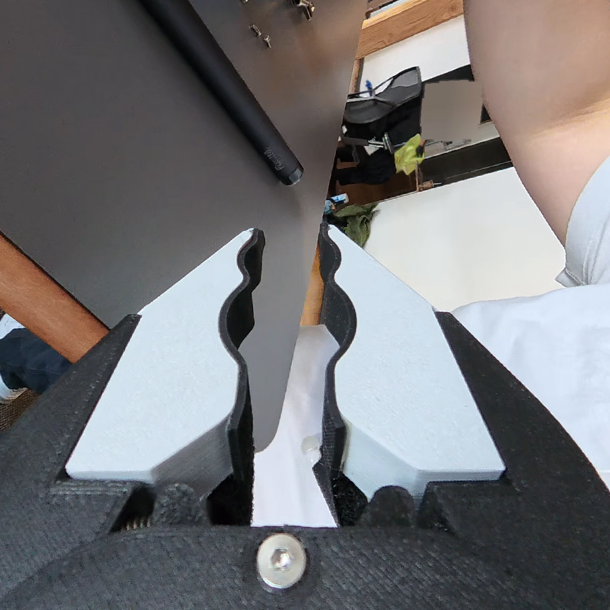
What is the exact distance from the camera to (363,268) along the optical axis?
4.33 inches

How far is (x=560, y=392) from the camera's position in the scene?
0.26 metres

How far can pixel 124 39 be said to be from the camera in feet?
0.50

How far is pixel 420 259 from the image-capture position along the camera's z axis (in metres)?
3.08

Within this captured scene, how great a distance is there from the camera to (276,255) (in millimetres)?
241

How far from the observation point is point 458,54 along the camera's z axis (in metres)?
4.76

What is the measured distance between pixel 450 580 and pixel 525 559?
0.042ft

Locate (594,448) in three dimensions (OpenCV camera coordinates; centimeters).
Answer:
(15.7, 7.5, 24.0)

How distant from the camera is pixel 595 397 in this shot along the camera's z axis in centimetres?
25.3

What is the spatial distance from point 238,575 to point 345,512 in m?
0.21

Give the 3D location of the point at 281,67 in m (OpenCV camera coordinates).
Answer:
(-0.018, -0.179, 0.296)

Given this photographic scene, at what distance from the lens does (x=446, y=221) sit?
10.529 ft

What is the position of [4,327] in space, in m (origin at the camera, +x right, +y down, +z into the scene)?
(-0.772, 0.048, 1.065)

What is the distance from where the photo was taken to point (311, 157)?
0.32 metres
